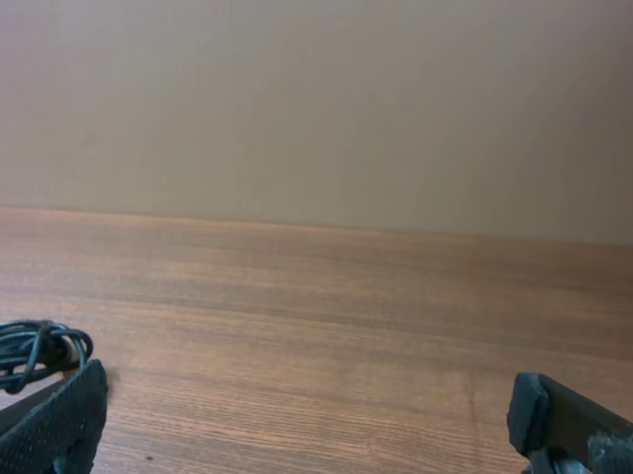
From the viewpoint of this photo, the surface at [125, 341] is 40 centimetres away.
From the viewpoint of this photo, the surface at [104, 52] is 58 centimetres away.
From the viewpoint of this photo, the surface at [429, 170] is 59 centimetres away.
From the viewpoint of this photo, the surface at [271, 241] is 59 centimetres away.
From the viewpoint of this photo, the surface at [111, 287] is 48 centimetres away.
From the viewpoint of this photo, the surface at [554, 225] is 59 centimetres away.
